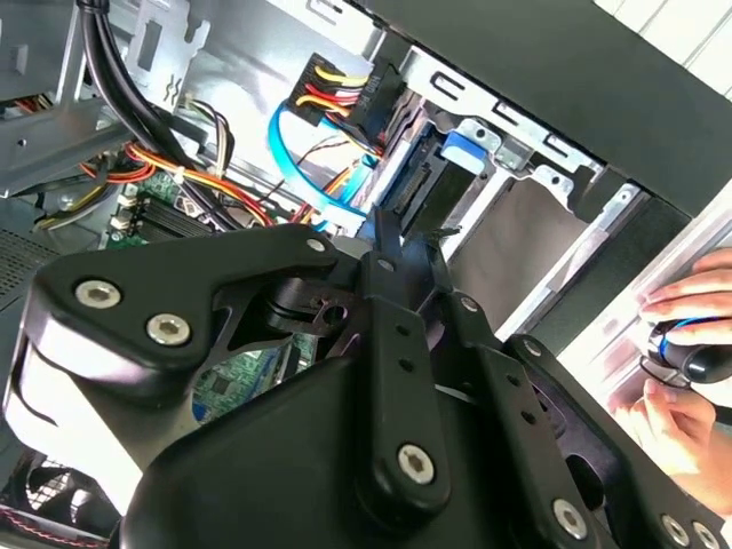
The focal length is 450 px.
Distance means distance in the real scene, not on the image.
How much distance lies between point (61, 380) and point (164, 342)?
17 millimetres

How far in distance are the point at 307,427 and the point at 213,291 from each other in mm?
31

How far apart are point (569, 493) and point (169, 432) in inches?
2.45

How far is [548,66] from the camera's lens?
144 millimetres

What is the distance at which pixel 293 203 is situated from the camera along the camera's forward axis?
1.164 ft

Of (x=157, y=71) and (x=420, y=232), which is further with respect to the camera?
(x=157, y=71)

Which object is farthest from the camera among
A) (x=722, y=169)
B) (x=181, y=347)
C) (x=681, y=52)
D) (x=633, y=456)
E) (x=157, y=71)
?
(x=681, y=52)

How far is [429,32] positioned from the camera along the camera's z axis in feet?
0.461

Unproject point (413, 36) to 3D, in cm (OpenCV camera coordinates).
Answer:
(1.5, -7.4, 14.1)

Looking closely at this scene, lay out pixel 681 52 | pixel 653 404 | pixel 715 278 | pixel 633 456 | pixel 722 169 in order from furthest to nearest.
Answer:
pixel 653 404
pixel 715 278
pixel 681 52
pixel 722 169
pixel 633 456

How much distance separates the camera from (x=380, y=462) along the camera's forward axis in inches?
2.43

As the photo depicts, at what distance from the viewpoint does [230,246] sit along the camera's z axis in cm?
9.6

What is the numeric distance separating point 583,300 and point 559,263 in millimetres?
18

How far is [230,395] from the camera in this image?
17.13 inches

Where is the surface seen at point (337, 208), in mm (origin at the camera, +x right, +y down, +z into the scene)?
(-10, -25, 177)

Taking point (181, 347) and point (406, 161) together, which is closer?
point (181, 347)

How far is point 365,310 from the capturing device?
0.098 meters

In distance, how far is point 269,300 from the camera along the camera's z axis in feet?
0.359

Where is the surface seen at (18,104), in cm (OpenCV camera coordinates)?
(-20.4, -9.9, 26.4)

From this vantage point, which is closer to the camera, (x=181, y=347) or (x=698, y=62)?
(x=181, y=347)

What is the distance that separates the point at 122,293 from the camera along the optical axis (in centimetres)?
7.3

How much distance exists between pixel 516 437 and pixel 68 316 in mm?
73

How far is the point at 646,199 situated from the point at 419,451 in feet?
0.482
